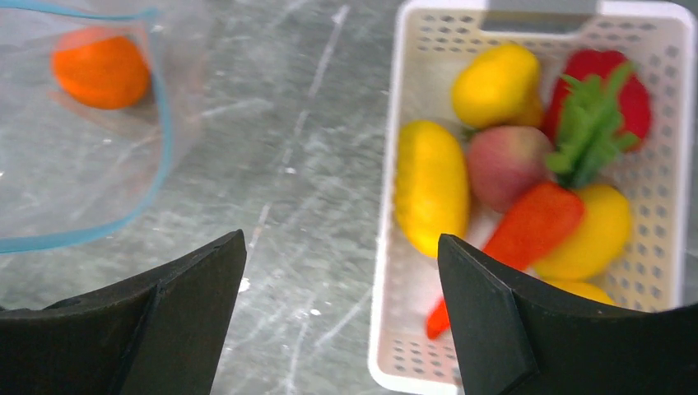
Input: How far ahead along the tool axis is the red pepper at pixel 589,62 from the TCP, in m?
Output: 0.188 m
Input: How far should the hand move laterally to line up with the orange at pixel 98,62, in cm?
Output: left by 21.5 cm
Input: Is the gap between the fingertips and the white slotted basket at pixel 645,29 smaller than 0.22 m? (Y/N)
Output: N
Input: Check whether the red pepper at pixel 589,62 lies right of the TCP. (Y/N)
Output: Y
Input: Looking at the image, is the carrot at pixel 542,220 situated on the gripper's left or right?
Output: right
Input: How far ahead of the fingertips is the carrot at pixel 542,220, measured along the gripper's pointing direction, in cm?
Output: 6.9 cm
